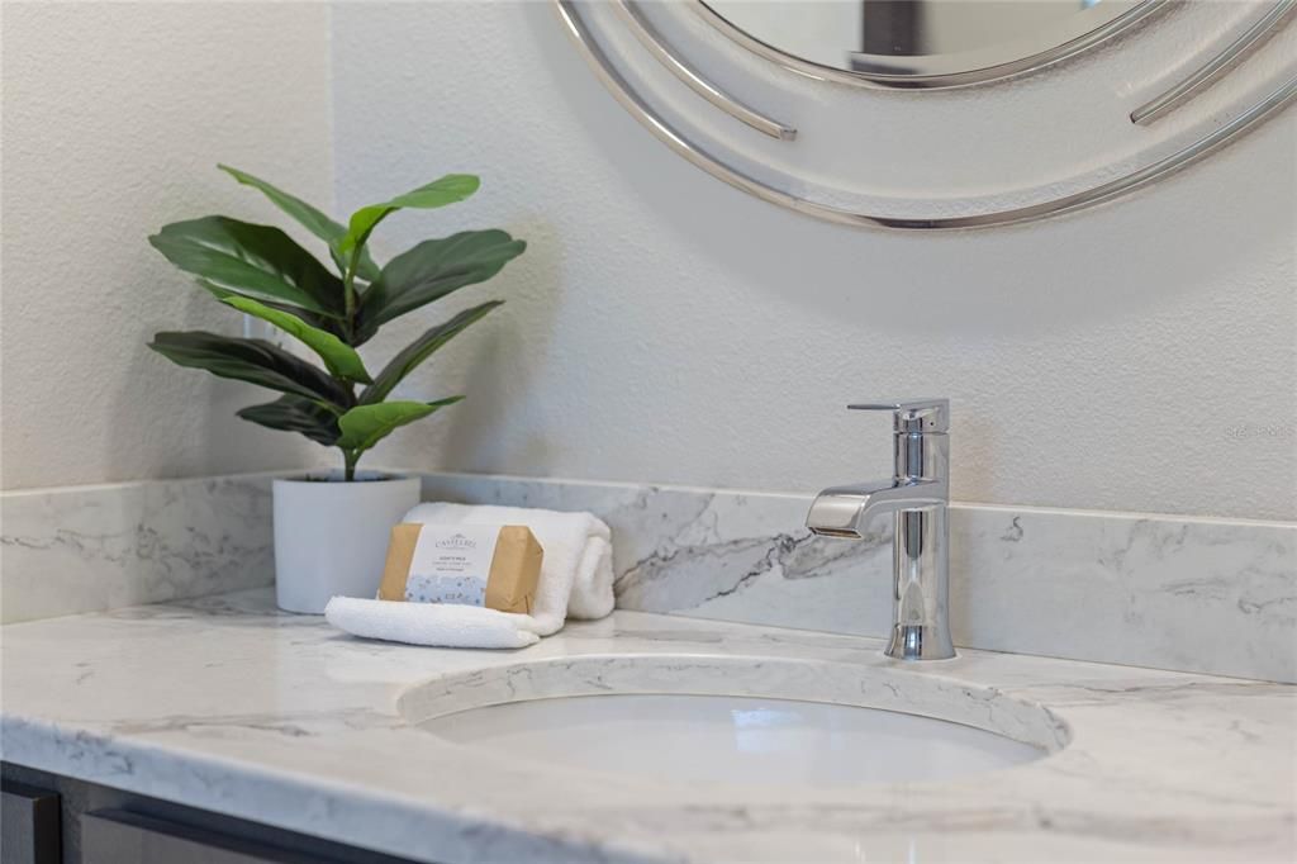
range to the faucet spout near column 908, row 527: 1377 mm.
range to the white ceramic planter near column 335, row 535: 1544 mm.
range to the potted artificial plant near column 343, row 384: 1565 mm.
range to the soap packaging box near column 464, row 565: 1472 mm.
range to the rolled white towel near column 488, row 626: 1419 mm.
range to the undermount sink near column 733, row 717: 1379 mm.
